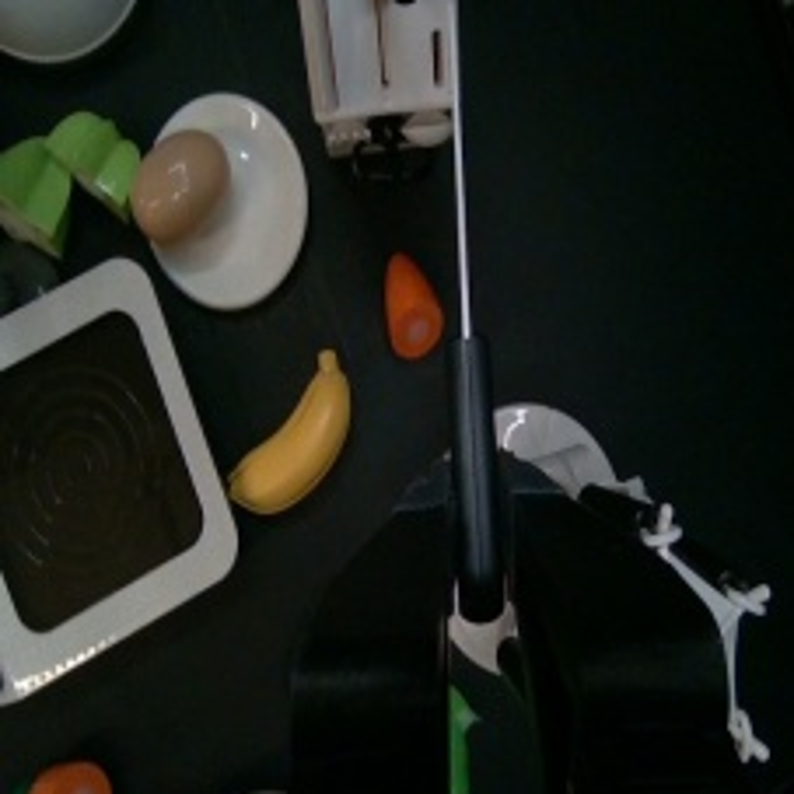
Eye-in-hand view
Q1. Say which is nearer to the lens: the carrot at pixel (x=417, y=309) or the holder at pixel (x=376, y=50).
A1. The closer one is the holder.

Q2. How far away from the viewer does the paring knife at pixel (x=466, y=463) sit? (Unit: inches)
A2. Around 4.7 inches.

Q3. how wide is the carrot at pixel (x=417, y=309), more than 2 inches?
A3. no

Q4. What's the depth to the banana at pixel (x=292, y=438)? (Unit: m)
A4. 0.325 metres from the camera.

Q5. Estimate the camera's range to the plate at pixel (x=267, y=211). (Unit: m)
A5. Somewhere near 0.339 metres.

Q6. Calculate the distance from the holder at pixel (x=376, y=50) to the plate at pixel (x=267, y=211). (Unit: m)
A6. Around 0.119 metres.

